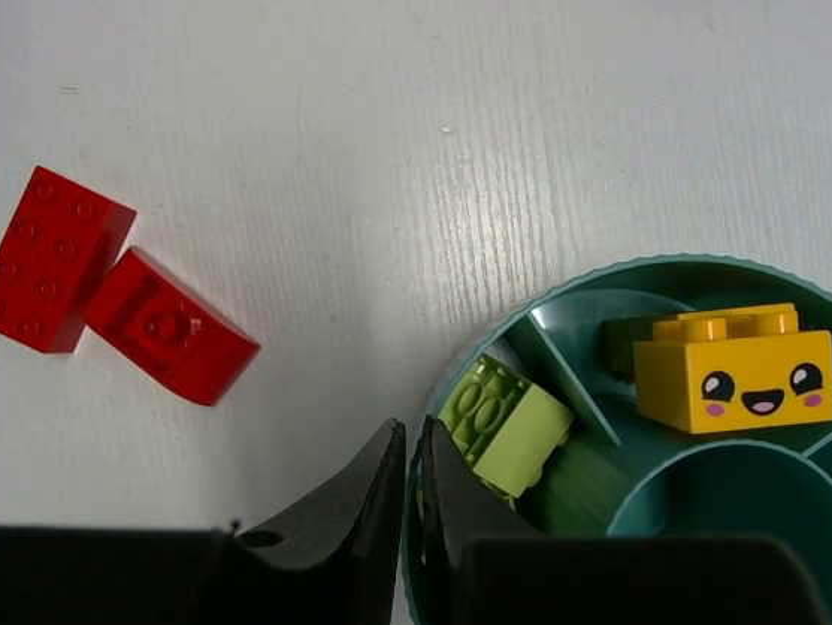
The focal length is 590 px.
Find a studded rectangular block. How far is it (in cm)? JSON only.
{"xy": [64, 238], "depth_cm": 21.4}
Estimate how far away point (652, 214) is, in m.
0.242
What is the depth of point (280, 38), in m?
0.233
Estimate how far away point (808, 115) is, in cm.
24.1
